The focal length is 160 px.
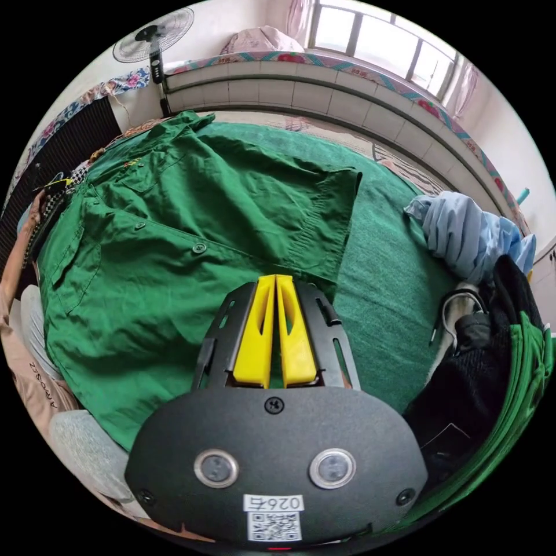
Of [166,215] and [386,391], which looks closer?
[386,391]

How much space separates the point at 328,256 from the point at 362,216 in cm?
14.7

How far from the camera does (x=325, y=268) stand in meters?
0.23

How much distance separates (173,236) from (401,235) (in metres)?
0.43

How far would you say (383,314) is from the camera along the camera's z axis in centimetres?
22.5

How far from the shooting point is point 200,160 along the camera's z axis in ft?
0.93

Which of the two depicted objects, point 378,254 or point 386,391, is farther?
point 378,254

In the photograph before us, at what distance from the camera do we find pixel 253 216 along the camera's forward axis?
23.9 centimetres

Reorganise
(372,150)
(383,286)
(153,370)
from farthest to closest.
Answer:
(372,150)
(383,286)
(153,370)

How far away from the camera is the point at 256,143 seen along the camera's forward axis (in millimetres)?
344

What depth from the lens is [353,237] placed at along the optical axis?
26.8 centimetres

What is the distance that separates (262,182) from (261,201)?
58mm

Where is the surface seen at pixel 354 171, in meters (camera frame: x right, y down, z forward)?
(0.134, -0.200, 0.236)

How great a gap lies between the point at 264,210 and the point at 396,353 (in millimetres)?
318

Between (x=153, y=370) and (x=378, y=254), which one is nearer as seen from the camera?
(x=153, y=370)

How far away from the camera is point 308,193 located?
27.8 cm

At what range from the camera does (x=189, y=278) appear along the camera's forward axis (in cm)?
20.9

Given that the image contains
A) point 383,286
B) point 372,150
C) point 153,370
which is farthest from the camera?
point 372,150

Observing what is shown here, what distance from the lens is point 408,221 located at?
0.30 metres

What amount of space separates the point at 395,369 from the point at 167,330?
34.6 cm

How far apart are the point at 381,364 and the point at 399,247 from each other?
0.746 ft

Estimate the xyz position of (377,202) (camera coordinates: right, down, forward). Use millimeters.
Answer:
(226, -184, 310)

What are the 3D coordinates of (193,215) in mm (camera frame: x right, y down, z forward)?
(-153, -119, 251)
